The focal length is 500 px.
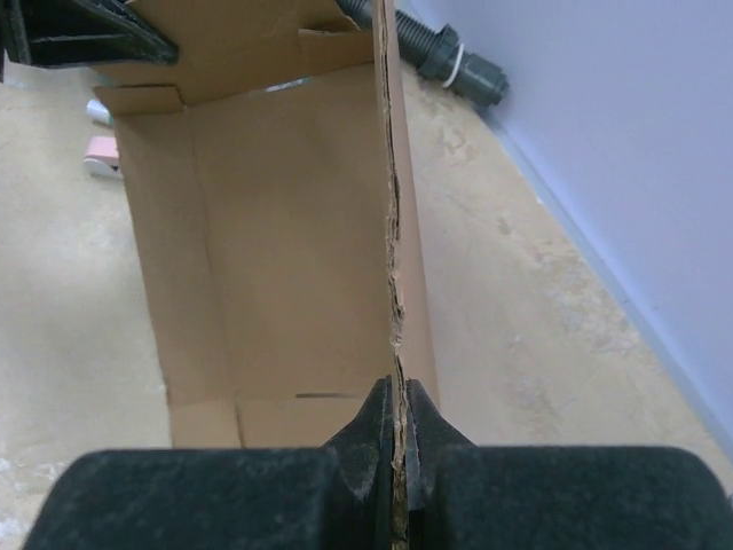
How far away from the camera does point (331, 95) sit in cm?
36.3

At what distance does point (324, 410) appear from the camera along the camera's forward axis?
1.247ft

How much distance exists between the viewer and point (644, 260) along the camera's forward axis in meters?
0.572

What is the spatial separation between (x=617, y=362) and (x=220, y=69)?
51.0cm

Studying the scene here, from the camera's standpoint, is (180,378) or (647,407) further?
(647,407)

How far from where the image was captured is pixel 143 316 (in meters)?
0.472

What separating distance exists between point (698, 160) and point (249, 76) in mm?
427

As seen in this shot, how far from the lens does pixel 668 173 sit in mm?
498

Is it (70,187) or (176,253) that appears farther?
(70,187)

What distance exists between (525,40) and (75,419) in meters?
0.604

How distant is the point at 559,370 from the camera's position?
540 mm

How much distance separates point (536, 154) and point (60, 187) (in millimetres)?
538

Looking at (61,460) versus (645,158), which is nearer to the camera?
(61,460)

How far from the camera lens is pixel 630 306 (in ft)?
1.952

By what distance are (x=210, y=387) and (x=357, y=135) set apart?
0.718ft

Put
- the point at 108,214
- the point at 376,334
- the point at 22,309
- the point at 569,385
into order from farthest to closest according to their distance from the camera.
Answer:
the point at 569,385, the point at 108,214, the point at 22,309, the point at 376,334

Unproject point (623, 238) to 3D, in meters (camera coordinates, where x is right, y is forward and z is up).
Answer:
(0.314, 0.582, 0.044)

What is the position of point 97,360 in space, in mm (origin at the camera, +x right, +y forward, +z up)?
(-234, 451, -75)

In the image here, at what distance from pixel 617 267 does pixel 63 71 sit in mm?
665

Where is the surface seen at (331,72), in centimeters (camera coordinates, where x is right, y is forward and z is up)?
(-2.4, 36.1, 14.5)

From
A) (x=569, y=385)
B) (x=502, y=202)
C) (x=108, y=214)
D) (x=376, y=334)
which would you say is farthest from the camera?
(x=502, y=202)

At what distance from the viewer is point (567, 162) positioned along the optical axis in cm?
60.2

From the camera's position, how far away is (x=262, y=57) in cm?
34.7
